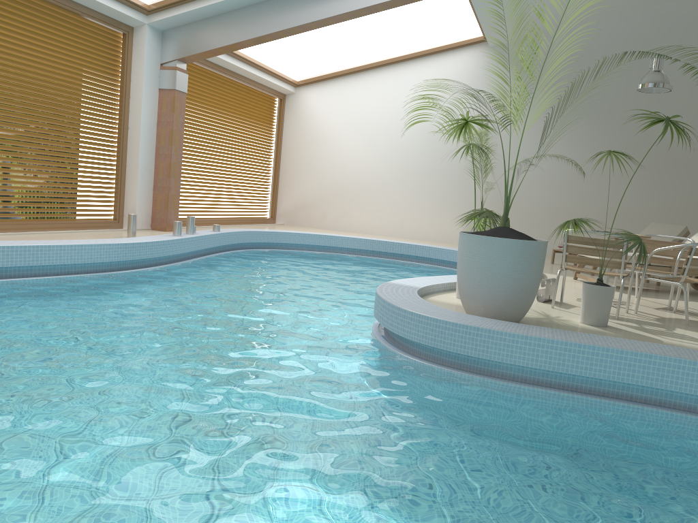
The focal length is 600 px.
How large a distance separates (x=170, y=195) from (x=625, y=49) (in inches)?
353

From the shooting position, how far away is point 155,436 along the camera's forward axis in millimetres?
2590

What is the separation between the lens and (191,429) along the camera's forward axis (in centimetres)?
270

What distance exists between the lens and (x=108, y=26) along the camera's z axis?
27.9 feet

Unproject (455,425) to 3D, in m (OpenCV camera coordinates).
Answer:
(0.54, 0.83, 3.05)

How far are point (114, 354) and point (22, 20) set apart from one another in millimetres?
5739

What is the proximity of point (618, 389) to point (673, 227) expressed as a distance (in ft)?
22.6

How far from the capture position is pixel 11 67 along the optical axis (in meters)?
7.42

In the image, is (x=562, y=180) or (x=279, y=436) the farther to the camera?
(x=562, y=180)

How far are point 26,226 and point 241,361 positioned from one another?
519cm

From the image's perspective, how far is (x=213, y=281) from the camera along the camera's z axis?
22.2 feet

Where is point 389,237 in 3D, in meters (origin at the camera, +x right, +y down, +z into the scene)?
(0.90, -0.53, 13.34)

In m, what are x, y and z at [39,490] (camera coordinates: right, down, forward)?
(-1.06, 0.79, 2.07)

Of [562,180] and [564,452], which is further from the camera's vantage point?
[562,180]

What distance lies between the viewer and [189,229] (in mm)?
8508

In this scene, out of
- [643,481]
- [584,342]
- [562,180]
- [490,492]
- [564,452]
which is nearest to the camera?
[490,492]

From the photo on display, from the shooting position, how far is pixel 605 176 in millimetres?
11944

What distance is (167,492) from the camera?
2.14 meters

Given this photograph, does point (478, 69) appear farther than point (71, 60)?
Yes

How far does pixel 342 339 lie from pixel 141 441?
7.44ft

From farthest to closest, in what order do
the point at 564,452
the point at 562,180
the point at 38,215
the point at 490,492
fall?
the point at 562,180 → the point at 38,215 → the point at 564,452 → the point at 490,492

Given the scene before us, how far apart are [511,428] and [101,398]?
206cm

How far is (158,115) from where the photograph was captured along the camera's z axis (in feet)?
30.8
